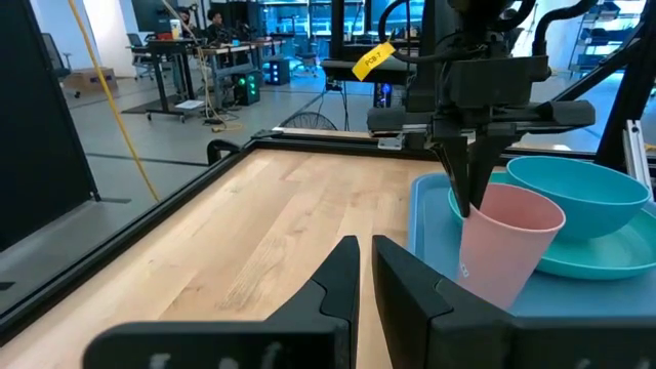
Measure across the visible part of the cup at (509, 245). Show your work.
Real size ≈ 7.1 cm
Edges: (468, 218), (537, 263)
Size in pixels = √((537 − 468)² + (263 − 218)²) = 82 px
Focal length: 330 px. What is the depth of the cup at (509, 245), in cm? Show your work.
Distance = focal length × real size ÷ size in pixels = 330 × 7.1 ÷ 82 = 28.6 cm
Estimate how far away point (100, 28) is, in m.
4.50
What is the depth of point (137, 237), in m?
0.43
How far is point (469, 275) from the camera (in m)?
0.33
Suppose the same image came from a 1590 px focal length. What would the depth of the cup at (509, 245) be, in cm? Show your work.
Distance = focal length × real size ÷ size in pixels = 1590 × 7.1 ÷ 82 = 137.7 cm
